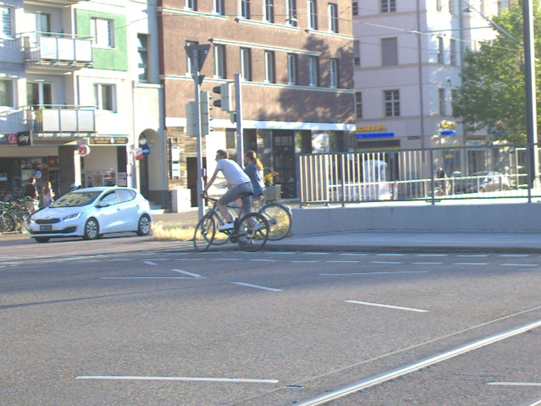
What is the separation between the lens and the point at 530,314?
14.7 m

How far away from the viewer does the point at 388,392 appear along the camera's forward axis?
32.6 feet

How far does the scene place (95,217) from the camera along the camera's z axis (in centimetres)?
3930

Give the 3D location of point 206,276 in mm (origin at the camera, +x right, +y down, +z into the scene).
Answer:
(-877, 1001, 20097)

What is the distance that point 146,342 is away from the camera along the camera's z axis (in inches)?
502

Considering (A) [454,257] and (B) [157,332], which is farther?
(A) [454,257]

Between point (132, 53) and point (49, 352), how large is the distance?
5254cm

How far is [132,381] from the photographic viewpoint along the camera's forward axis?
1048cm

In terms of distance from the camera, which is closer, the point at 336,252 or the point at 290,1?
the point at 336,252

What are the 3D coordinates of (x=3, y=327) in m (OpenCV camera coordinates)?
(-2.59, 1.20, 14.23)

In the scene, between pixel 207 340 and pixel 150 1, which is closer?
pixel 207 340

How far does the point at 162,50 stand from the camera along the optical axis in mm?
66874

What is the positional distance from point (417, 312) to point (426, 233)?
13.4m

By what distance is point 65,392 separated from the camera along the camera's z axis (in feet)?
32.8

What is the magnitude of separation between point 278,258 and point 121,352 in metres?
11.2

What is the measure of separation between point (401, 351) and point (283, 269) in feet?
28.3

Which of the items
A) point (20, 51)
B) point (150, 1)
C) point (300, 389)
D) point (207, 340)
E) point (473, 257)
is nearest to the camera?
point (300, 389)

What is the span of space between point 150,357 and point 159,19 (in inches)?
2189

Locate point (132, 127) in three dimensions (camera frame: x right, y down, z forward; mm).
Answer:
(-6013, -3252, 63899)

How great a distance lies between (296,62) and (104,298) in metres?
61.2

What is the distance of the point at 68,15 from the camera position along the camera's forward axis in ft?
200

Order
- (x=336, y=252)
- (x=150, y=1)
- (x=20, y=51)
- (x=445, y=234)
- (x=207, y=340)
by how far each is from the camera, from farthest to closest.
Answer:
(x=150, y=1) > (x=20, y=51) > (x=445, y=234) > (x=336, y=252) > (x=207, y=340)

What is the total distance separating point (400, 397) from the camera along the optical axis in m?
9.69
